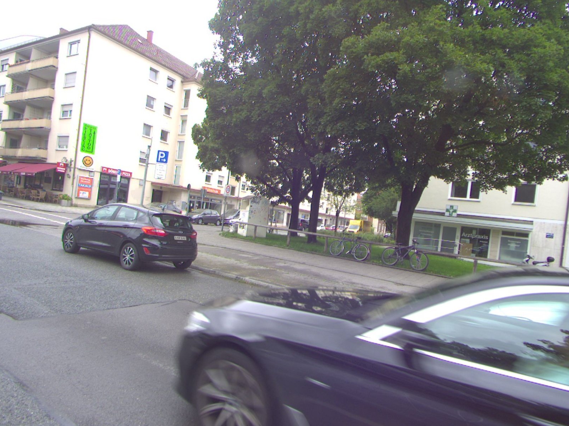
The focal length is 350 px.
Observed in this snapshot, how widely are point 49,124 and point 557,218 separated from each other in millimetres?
41887

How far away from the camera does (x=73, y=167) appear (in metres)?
31.3

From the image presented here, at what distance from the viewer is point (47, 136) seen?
120 ft

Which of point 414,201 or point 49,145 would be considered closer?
point 414,201

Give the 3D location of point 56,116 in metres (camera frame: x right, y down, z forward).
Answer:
(-20.71, -8.49, 33.32)

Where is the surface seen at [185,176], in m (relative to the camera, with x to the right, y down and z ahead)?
(-10.57, -3.72, 38.57)

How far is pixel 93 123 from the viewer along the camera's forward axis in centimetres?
3179

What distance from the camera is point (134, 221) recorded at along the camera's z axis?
326 inches

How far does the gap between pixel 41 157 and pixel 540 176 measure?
38.2m

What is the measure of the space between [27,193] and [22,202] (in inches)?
146

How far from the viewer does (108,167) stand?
33173 mm

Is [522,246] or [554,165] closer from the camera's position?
[554,165]

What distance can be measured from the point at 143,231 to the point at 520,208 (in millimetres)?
24661

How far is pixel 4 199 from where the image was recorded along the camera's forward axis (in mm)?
29246

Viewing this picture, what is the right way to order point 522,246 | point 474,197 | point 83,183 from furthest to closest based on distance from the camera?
point 83,183
point 474,197
point 522,246

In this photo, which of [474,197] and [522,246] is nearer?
[522,246]

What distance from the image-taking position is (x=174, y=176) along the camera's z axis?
39138mm

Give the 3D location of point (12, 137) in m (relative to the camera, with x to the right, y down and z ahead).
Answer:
(-28.83, -7.74, 39.11)

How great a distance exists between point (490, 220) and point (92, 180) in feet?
106

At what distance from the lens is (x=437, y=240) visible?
25.9 meters

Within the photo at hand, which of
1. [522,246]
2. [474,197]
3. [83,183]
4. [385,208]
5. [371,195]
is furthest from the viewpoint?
[371,195]

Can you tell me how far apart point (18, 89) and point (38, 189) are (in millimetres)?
13062

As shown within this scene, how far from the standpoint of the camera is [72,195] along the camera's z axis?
31.0 metres
